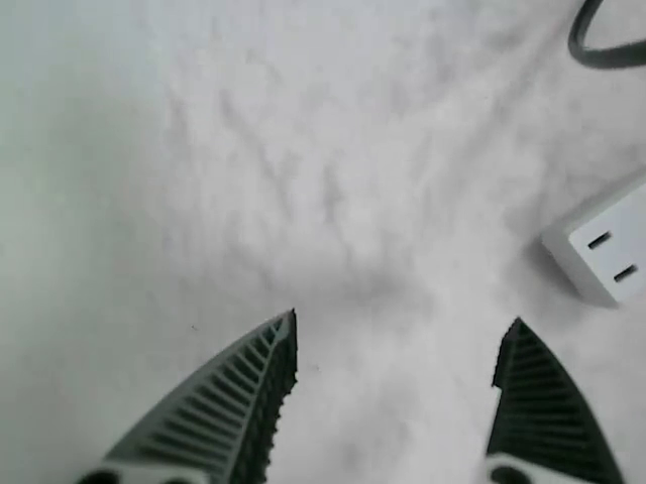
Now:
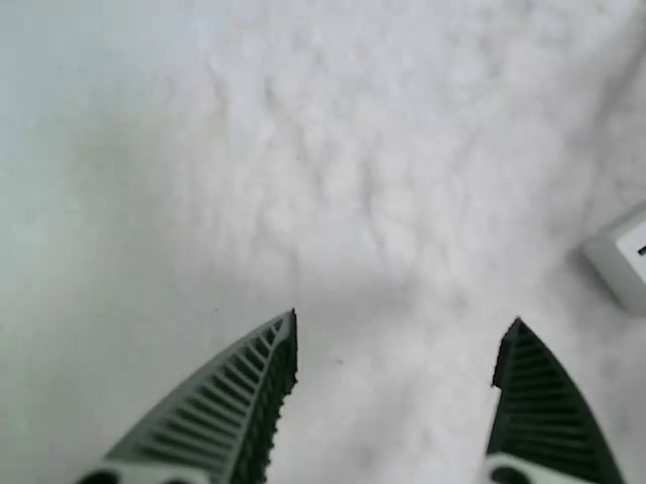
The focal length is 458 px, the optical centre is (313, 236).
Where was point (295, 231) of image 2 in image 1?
[264, 244]
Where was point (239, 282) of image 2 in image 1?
[215, 298]
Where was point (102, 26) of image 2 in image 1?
[58, 54]
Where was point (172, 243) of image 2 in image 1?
[146, 265]
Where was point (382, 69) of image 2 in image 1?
[336, 80]
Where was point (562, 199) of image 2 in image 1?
[516, 196]
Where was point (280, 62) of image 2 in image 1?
[236, 79]
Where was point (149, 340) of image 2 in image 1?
[132, 360]
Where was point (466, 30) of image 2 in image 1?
[415, 37]
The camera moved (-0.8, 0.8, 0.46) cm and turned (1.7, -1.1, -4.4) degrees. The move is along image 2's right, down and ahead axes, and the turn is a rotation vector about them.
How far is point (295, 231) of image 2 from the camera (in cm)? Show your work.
Match in image 1: (264, 244)
Lens distortion: small
Without the rotation = (264, 244) rotated by (-1.7, 1.1, 4.4) degrees = (272, 254)
Disparity in x = 272 - 295 = -23 px
Pixels from centre = 272 - 313 = -41 px
Depth = (focal length * move right - pixels from centre * move ahead) / disparity = (458 * (-0.8) - (-41) * 0.46) / (-23) = (-366.4 - (-18.86)) / (-23) = -347.54 / (-23) = 15.1 cm
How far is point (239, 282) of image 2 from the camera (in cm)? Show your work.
Match in image 1: (215, 298)
Lens distortion: small
Without the rotation = (215, 298) rotated by (-1.7, 1.1, 4.4) degrees = (219, 304)
Disparity in y = 304 - 282 = 22 px
Pixels from centre = 304 - 236 = 68 px
Depth = (focal length * move down - pixels from centre * move ahead) / disparity = (458 * 0.8 - 68 * 0.46) / 22 = (366.4 - 31.28) / 22 = 335.12 / 22 = 15.2 cm
